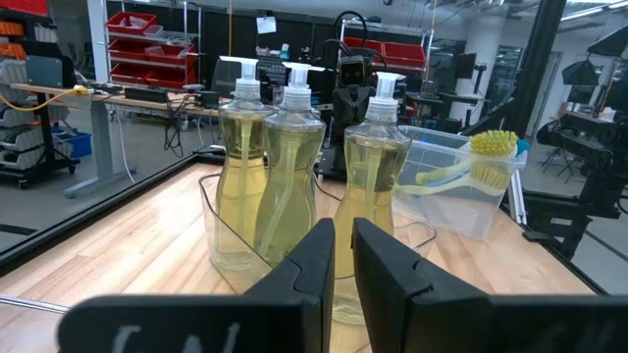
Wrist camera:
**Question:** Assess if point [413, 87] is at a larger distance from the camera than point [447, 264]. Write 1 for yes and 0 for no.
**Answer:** 1

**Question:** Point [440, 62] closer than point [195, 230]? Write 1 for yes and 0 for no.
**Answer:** 0

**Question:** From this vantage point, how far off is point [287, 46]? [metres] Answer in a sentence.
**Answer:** In camera coordinates, point [287, 46] has a depth of 4.96 meters.

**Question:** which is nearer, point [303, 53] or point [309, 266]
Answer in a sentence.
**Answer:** Weighing point [303, 53] against point [309, 266] for camera distance, the nearer is point [309, 266].

